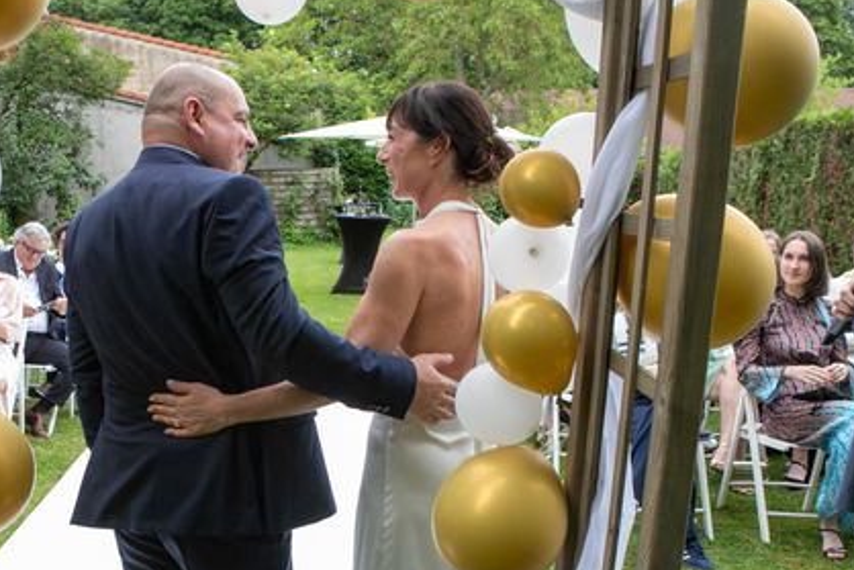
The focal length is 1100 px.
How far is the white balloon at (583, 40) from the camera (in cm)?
235.7
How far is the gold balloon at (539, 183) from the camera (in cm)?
201.0
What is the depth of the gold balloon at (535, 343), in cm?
198.4
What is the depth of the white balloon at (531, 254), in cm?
231.4
